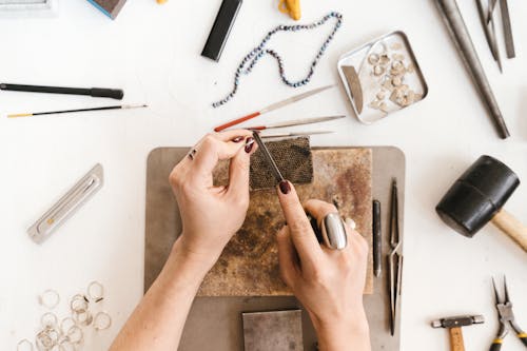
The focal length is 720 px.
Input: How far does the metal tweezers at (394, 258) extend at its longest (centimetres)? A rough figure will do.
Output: About 17 centimeters.
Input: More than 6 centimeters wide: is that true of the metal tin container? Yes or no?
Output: Yes.
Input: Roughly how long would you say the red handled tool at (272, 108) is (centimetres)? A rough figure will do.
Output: About 14 centimeters.
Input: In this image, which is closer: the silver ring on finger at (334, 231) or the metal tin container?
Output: The silver ring on finger.
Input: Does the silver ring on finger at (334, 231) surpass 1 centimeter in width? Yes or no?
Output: Yes.
